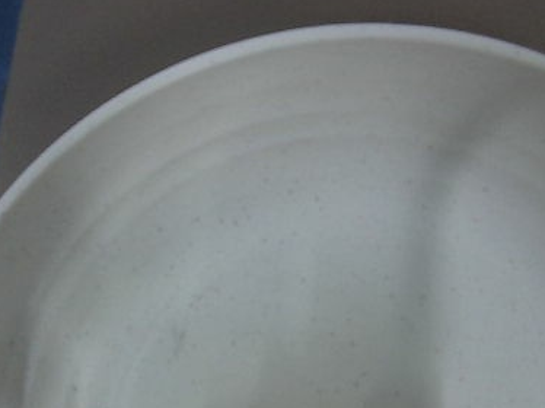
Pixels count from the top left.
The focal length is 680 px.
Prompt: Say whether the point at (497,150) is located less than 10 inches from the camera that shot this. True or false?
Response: True.

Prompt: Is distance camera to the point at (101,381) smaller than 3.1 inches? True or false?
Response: False.

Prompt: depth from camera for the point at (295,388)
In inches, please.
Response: 6.4

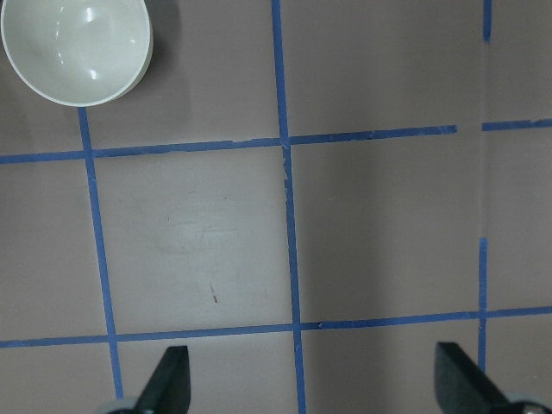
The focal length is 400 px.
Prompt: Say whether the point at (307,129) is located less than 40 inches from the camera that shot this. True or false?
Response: True.

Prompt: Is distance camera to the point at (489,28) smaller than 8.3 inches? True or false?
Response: False.

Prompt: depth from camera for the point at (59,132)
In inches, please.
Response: 19.1

